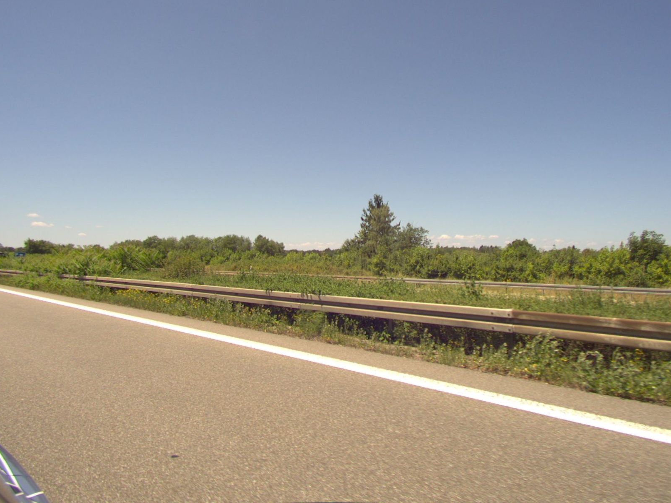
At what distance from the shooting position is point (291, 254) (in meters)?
50.1

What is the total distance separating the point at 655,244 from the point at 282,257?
121ft

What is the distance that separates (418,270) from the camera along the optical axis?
37194 mm

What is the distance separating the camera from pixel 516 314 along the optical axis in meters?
5.43

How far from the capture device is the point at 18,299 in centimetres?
1487

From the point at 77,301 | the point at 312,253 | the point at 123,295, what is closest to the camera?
the point at 123,295

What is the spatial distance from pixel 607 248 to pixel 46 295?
110 ft

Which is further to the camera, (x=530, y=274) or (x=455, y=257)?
(x=455, y=257)

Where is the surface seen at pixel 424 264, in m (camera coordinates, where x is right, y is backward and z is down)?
(7.49, -35.44, 1.07)

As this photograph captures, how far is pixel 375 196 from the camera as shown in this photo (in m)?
77.4

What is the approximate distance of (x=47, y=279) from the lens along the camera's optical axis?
58.8 feet

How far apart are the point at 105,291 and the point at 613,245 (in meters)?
30.8

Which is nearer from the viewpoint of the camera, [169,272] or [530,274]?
[169,272]

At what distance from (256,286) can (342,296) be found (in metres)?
2.56

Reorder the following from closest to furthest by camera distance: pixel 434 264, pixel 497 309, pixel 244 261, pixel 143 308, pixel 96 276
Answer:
pixel 497 309 < pixel 143 308 < pixel 96 276 < pixel 434 264 < pixel 244 261

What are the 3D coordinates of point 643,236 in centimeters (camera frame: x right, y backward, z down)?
(2012, -2743, -96)

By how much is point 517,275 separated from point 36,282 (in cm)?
2943

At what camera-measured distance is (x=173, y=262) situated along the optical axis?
13.6 metres

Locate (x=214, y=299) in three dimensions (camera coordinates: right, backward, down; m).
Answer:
(-2.80, -9.69, 1.07)

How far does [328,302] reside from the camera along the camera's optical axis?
7590 millimetres

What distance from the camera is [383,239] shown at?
67663 mm

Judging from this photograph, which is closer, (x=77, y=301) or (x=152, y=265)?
(x=77, y=301)

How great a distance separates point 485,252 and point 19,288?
31198 millimetres
